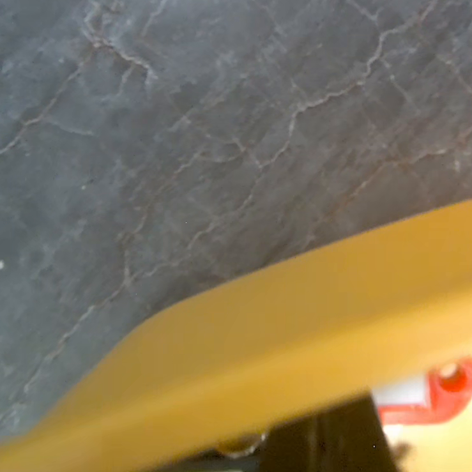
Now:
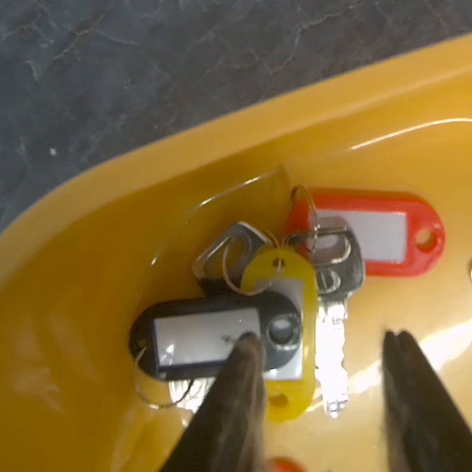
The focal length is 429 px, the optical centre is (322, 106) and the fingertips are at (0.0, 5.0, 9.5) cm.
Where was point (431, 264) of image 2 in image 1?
[461, 405]
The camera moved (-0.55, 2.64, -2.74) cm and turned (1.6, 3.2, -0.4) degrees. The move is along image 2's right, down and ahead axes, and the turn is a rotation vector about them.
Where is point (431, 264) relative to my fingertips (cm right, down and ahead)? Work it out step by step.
Same point in image 1: (461, 405)
Lens distortion: small
With the camera's turn undone = (461, 405) rotated by (-1.6, -3.2, 0.4) degrees = (435, 419)
Disparity in y = 419 − 264 = 155 px
Pixels from centre = 419 − 106 = 313 px
Depth = (focal length × move down − pixels from centre × move ahead) / disparity = (429 × 2.64 − 313 × (-2.74)) / 155 = (1132.56 − (-857.62)) / 155 = 1990.18 / 155 = 12.8 cm
Right of the camera ≈ 3.3 cm
Down from the camera ≈ 4.4 cm
Offset = (right, down, depth) − fingertips = (3.3, 4.4, 12.8) − (0.0, 5.0, 9.5) = (3.3, -0.6, 3.3) cm
Would closing now pinch that exact spot? no
